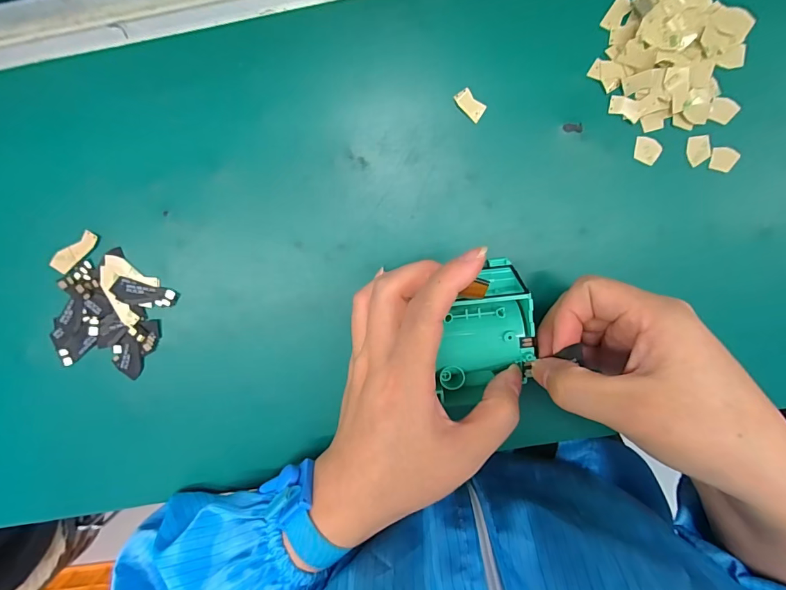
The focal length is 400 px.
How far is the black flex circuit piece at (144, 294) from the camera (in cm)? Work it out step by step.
Opposite edges: (111, 286), (175, 303)
True span ≈ 4.3 cm
Apparent span = sqrt((175 - 111)^2 + (303 - 286)^2) = 66 px
Depth = focal length * true span / apparent span = 400 * 4.3 / 66 = 26.1 cm
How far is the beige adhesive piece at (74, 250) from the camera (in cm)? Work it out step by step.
Opposite edges: (54, 269), (94, 233)
True span ≈ 3.5 cm
Apparent span = sqrt((94 - 54)^2 + (269 - 233)^2) = 54 px
Depth = focal length * true span / apparent span = 400 * 3.5 / 54 = 25.9 cm
